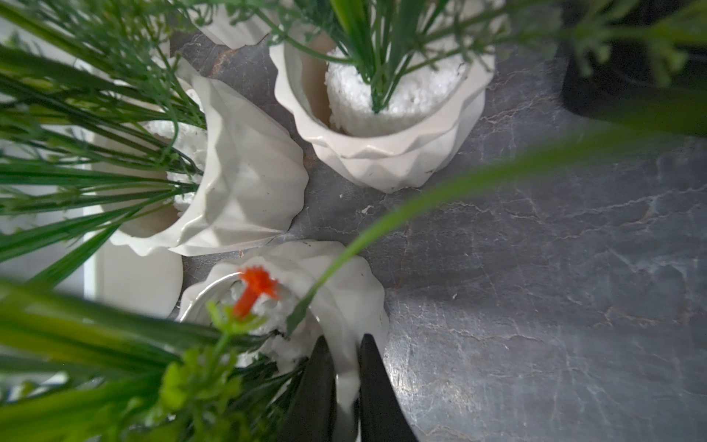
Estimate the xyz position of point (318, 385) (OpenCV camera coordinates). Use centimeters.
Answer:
(-0.8, 4.5, 7.0)

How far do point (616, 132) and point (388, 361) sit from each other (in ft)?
0.576

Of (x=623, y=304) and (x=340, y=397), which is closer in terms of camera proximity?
(x=340, y=397)

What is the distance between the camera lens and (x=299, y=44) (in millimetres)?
94

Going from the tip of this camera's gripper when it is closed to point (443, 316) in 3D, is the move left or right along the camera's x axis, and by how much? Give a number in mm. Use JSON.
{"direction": "right", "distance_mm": 57}

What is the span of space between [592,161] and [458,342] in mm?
120

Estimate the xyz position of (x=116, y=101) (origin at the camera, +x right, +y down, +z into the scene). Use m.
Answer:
(-0.082, -0.038, 0.087)

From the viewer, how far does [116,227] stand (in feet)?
0.335

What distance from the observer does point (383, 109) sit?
10.8 cm

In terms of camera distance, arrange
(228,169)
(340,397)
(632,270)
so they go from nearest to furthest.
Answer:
(340,397), (228,169), (632,270)

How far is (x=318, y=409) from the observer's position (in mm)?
63

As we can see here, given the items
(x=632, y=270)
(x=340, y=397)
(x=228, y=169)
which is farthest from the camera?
(x=632, y=270)

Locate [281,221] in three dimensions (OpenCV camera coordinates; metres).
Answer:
(-0.043, 0.004, 0.160)

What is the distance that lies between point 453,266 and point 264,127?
13.2cm

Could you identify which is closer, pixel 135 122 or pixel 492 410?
pixel 135 122

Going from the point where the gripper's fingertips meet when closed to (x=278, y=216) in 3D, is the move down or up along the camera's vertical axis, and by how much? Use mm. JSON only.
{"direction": "up", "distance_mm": 50}

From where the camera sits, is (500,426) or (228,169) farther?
(500,426)

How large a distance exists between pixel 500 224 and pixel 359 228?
84 mm

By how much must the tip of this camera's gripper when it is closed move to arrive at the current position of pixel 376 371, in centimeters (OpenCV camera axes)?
(0.8, -0.7, -2.1)

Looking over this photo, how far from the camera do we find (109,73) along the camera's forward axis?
7.8cm

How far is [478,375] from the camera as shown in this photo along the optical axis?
14.3 centimetres

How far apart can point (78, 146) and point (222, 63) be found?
15.7 cm

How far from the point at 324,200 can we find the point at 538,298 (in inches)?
5.45

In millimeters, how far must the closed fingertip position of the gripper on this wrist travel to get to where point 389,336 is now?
70

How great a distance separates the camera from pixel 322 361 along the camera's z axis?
0.079m

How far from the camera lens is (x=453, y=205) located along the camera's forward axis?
0.498 feet

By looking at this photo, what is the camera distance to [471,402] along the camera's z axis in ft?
0.468
